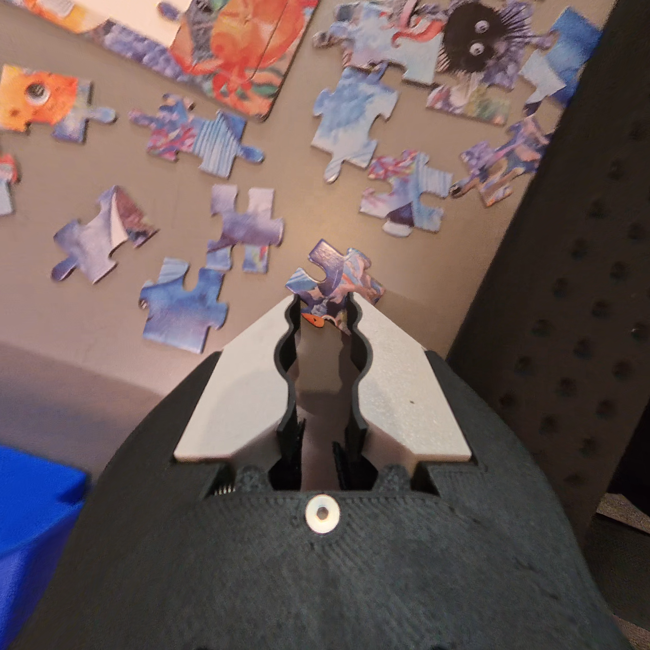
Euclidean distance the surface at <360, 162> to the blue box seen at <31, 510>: 22.8 centimetres.
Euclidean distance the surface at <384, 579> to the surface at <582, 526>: 16.6 centimetres.
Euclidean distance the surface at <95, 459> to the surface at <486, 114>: 29.4 centimetres.
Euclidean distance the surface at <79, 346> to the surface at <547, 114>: 29.5 centimetres.
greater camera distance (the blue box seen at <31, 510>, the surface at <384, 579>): The blue box seen at <31, 510>.
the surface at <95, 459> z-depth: 15.3 centimetres.
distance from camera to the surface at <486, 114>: 15.5 centimetres.
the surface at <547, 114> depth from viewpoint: 15.6 centimetres.
